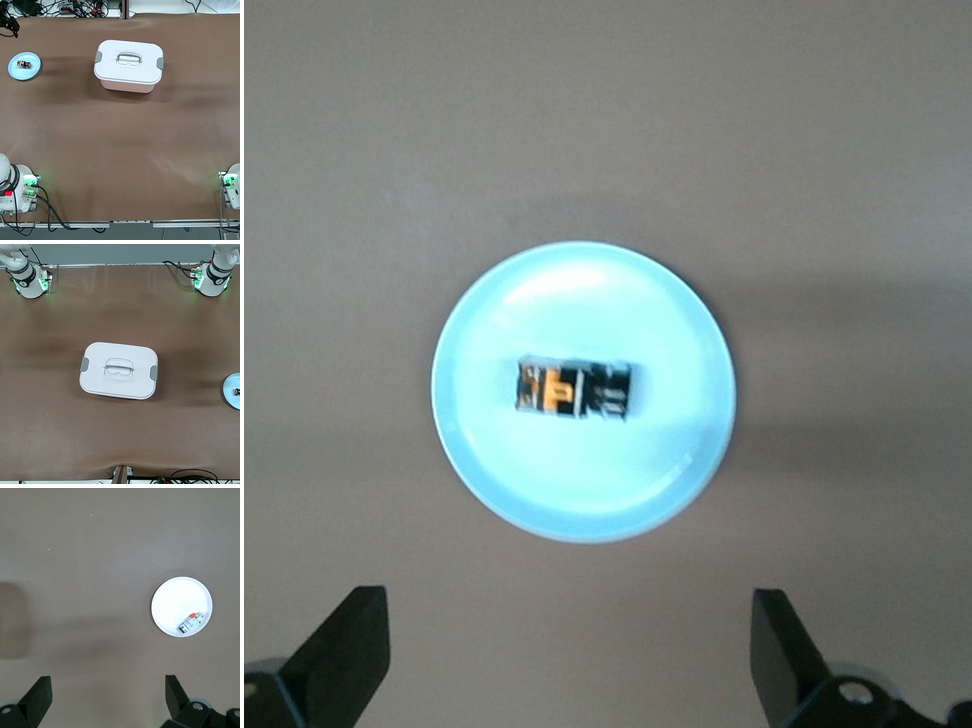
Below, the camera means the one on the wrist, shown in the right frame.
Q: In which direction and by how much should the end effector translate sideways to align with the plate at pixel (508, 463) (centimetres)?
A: Left 5.5 cm
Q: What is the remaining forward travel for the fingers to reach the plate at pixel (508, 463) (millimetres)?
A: About 236 mm
